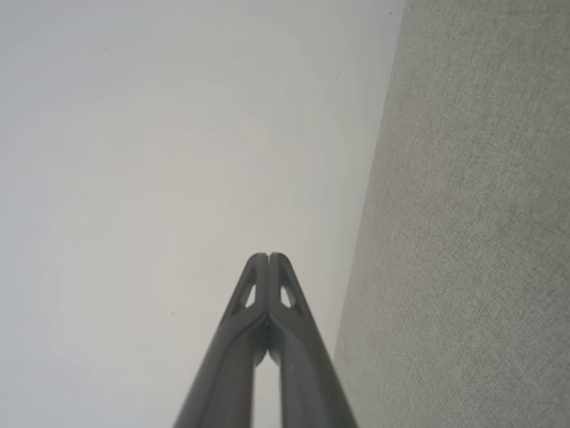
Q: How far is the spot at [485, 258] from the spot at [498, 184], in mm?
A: The spot at [485, 258] and the spot at [498, 184] are 40 millimetres apart.
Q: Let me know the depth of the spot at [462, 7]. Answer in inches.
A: Looking through the camera, the spot at [462, 7] is about 8.2 inches away.
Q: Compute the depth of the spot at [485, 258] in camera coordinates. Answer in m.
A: The camera is separated from the spot at [485, 258] by 0.186 metres.
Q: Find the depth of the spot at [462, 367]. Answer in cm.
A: The spot at [462, 367] sits 20.7 centimetres from the camera.
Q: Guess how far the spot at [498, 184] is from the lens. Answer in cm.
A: The z-distance from the camera to the spot at [498, 184] is 17.6 centimetres.
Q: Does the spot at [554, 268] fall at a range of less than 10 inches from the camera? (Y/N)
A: Y
